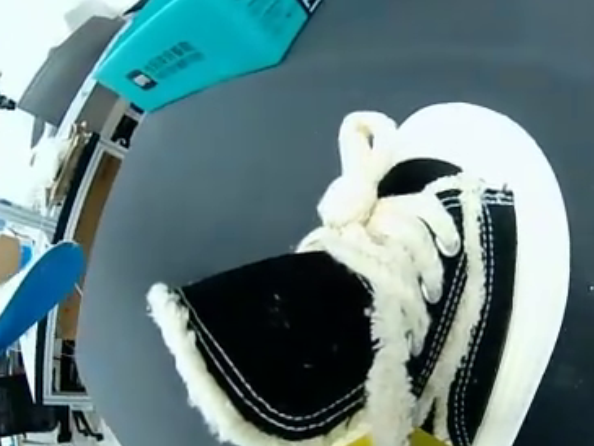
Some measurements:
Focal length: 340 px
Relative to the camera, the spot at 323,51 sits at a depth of 0.334 m.
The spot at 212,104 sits 0.424 m from the camera.
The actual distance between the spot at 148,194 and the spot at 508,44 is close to 0.444 m.
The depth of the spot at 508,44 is 0.213 m.
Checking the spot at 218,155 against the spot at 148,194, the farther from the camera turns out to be the spot at 148,194.
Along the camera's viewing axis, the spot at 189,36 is 0.347 m out.
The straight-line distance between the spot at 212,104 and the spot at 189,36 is 0.103 m.
